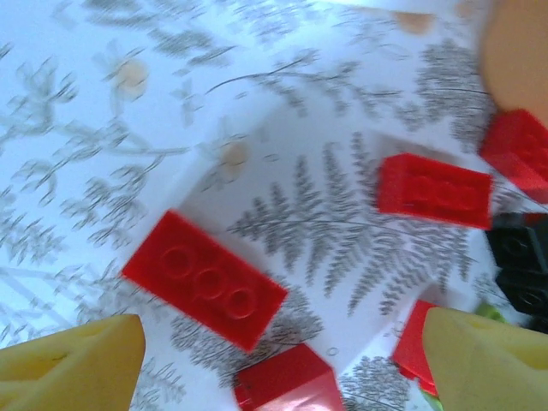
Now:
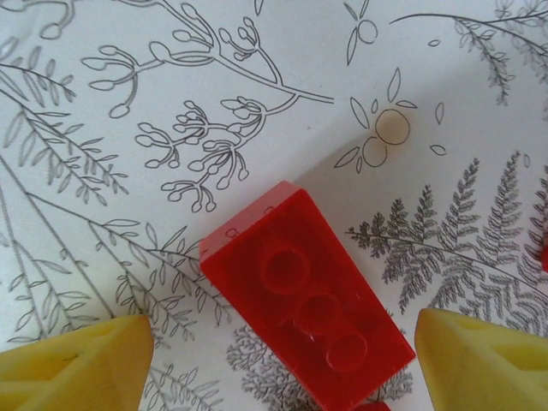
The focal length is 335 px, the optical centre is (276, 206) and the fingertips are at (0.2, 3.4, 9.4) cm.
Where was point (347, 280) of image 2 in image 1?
[222, 255]
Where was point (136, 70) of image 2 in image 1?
[50, 172]
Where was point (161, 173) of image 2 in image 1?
[86, 230]
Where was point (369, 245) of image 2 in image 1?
[248, 233]
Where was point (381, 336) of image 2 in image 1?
[259, 286]
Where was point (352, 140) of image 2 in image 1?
[209, 170]
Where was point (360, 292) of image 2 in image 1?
[233, 260]
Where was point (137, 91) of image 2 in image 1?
[54, 183]
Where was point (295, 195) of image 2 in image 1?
[166, 214]
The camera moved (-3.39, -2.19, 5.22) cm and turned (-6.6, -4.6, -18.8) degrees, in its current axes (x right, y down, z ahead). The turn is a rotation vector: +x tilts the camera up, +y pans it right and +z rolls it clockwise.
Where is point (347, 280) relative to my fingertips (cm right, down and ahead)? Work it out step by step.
Match in image 1: (222, 255)
Lens distortion: small
Without the rotation = (222, 255) rotated by (6.6, 4.6, 18.8) degrees = (243, 201)
Disparity in x = 243 - 347 = -104 px
Pixels from centre = 243 - 276 = -33 px
Depth = (focal length × move right - pixels from centre × move ahead) / disparity = (335 × (-3.39) - (-33) × 5.22) / (-104) = (-1135.65 - (-172.26)) / (-104) = -963.39 / (-104) = 9.3 cm
Right of the camera = (x - centre x) × depth / focal length = (347 - 276) × 9.3 / 335 = 2.0 cm
Down from the camera = (y - centre y) × depth / focal length = (280 - 206) × 9.3 / 335 = 2.1 cm
From the fingertips = (right, down, depth) - fingertips = (2.0, 2.1, 9.3) - (0.2, 3.4, 9.4) = (1.8, -1.3, -0.1) cm
Would closing now pinch that exact spot? maybe
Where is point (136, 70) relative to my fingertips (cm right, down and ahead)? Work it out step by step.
Match in image 1: (50, 172)
Lens distortion: small, but there's too little parallax to triangulate reliably
Depth ≈ 8.9 cm
Right of the camera = (x - centre x) × depth / focal length = (136 - 276) × 8.9 / 335 = -3.7 cm
Down from the camera = (y - centre y) × depth / focal length = (70 - 206) × 8.9 / 335 = -3.6 cm
From the fingertips = (right, down, depth) - fingertips = (-3.7, -3.6, 8.9) - (0.2, 3.4, 9.4) = (-3.9, -7.0, -0.5) cm
Would closing now pinch that exact spot? no
